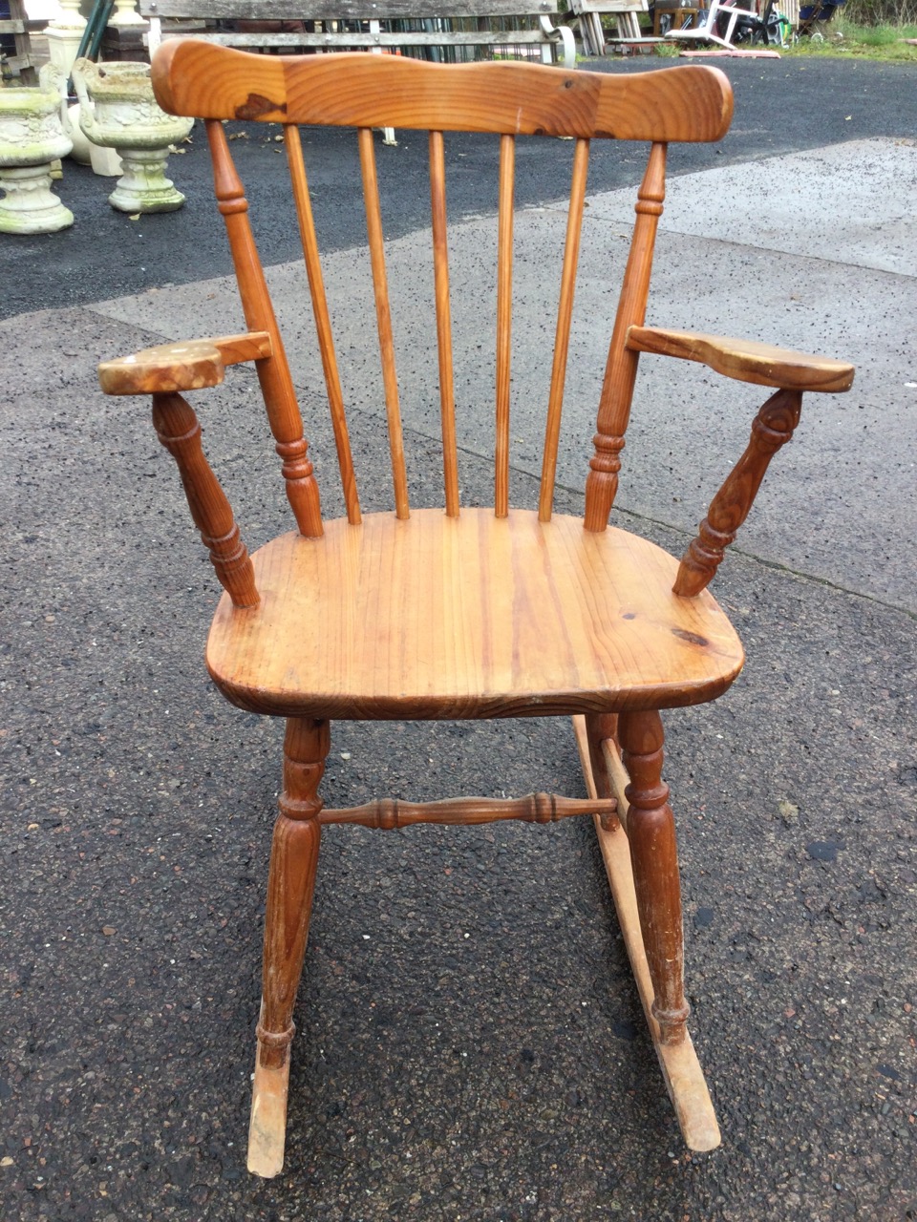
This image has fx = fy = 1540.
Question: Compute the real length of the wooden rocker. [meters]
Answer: 0.99 m.

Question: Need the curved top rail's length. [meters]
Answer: 0.53 m.

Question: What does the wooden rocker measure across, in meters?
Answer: 0.59 m.

